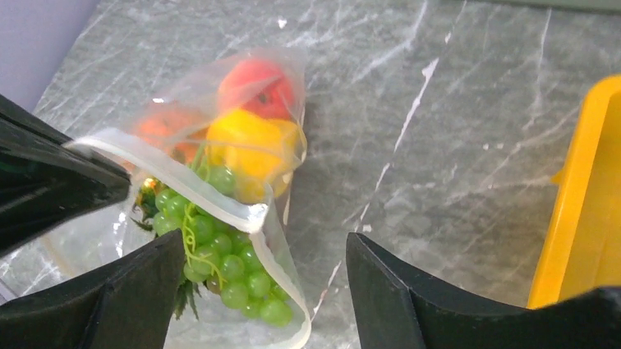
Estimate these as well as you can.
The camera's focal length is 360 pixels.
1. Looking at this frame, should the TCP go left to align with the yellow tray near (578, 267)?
No
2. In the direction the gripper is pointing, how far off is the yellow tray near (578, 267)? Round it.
That'd be 4 centimetres.
